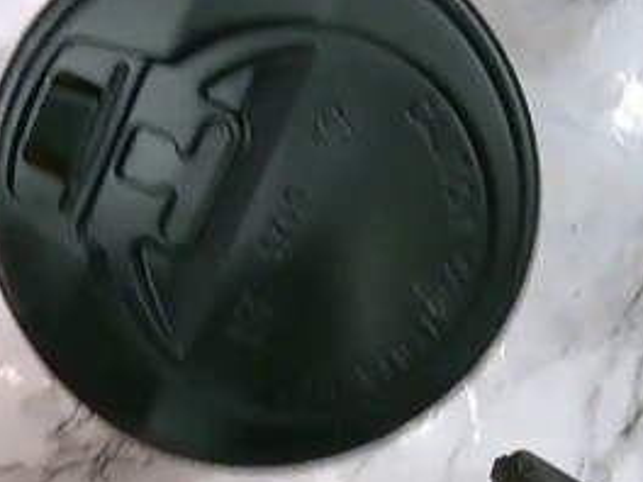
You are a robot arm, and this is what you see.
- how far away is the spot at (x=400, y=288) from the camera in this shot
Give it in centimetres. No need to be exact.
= 15
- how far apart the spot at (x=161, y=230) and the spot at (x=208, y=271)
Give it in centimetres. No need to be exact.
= 1
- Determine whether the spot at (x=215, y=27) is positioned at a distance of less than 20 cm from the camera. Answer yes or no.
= Yes
